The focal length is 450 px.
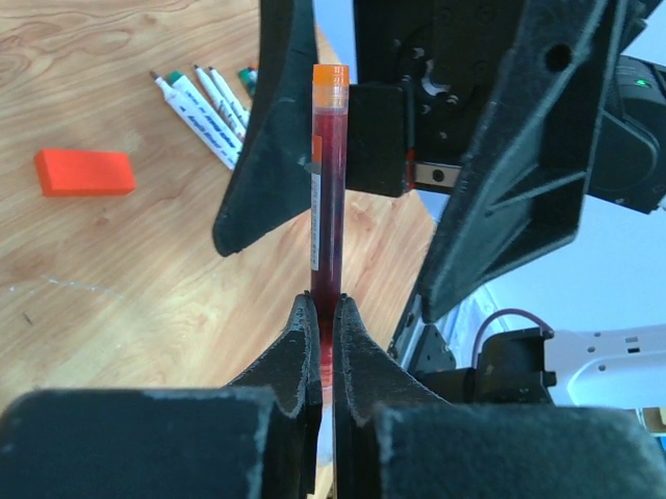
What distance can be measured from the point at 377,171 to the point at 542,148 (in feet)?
0.252

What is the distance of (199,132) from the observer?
1.156ft

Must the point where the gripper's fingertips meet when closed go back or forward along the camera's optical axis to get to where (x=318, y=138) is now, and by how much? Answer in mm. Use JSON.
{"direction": "back", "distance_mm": 29}

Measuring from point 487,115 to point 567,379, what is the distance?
0.308 metres

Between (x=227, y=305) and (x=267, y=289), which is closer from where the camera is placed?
(x=227, y=305)

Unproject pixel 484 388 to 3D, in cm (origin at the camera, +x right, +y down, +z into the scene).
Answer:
(13.5, 12.4, 39.9)

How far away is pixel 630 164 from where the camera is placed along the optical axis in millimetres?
217

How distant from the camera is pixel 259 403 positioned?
0.034 m

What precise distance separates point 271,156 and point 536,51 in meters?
0.100

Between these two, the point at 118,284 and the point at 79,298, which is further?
the point at 118,284

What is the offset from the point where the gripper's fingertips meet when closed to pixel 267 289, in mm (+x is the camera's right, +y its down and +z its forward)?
(-51, 14, 217)

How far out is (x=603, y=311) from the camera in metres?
0.684

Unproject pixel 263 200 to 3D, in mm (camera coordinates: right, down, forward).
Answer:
(-28, -20, 181)

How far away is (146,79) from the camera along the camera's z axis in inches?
13.14

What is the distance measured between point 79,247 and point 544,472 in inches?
11.04

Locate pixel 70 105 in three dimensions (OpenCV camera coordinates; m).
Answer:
(-0.165, -0.091, 0.281)

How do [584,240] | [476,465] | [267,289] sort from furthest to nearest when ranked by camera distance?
[584,240]
[267,289]
[476,465]

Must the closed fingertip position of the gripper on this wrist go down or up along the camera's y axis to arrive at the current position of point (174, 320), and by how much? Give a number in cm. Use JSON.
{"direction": "down", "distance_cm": 2.8}

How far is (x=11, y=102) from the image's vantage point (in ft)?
0.835

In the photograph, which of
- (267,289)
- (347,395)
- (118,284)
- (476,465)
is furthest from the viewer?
(267,289)

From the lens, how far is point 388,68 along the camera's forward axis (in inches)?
7.53

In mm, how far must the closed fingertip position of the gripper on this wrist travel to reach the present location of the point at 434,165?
87

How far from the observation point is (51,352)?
0.762ft

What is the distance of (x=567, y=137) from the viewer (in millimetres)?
144

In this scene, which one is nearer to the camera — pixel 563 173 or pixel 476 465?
pixel 476 465

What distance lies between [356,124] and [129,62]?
8.56 inches
